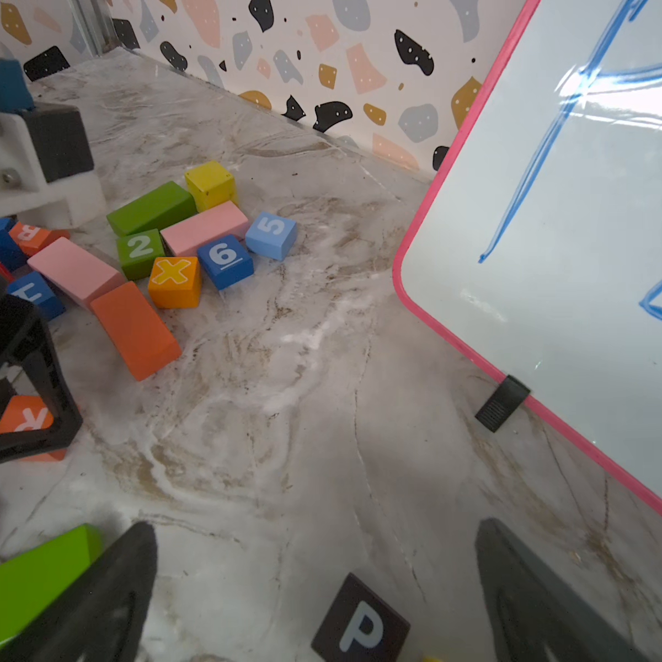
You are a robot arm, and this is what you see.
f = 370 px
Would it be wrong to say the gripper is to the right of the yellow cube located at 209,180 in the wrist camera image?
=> No.
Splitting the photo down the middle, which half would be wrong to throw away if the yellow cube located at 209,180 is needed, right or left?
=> Left.
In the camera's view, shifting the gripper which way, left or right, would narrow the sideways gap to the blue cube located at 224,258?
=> Left.
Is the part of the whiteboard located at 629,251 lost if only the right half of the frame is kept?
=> No.
